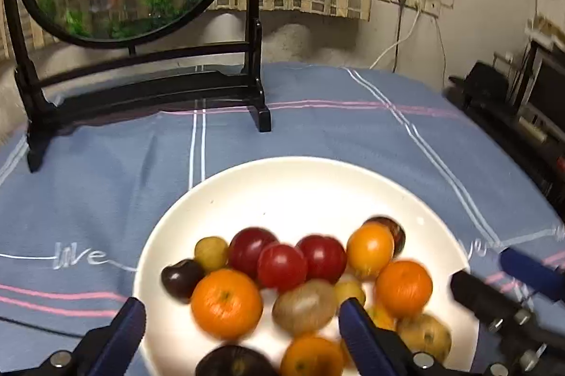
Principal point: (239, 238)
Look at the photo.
pos of the dimpled orange tangerine relative to cam, x right, y down, z forward, in centimetres (-0.8, 4.8, 16.6)
Tell me the x, y and z of the fuzzy brown kiwi as seen from the camera, in centimetres, with x right, y down, z forward. (3.6, 4.8, 15.9)
